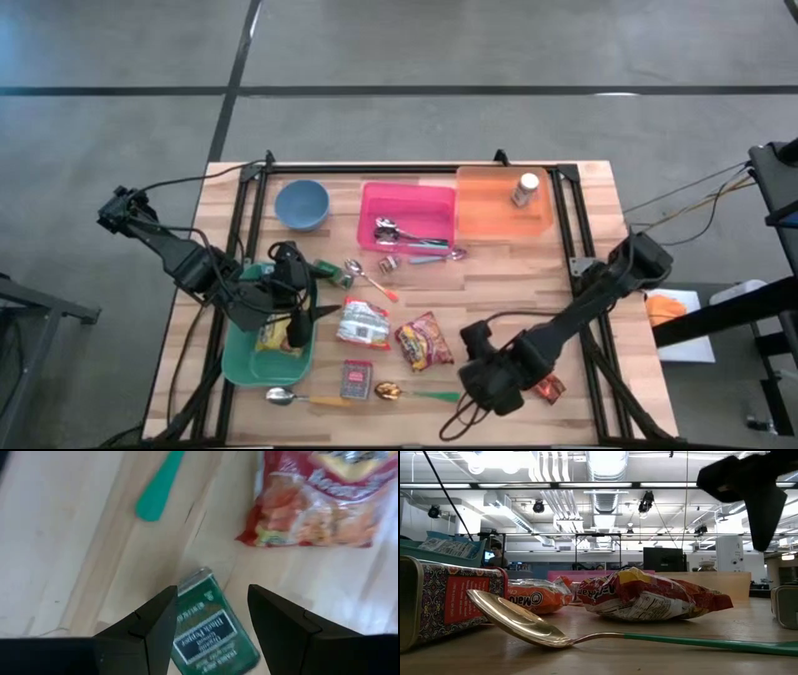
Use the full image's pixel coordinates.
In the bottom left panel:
**Is the printed label located at (208,631) at a distance of less than 0.9 inches from the tips of the gripper fingers?**
no

